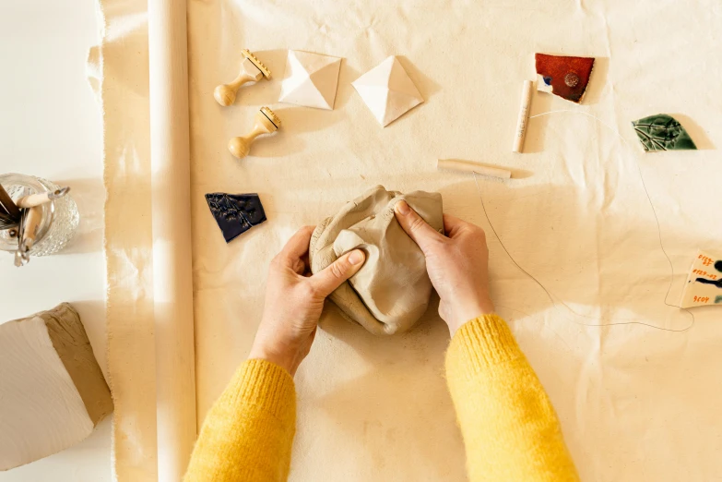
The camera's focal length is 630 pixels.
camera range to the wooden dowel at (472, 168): 69 cm
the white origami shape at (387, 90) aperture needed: 6 cm
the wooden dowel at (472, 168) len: 8 cm
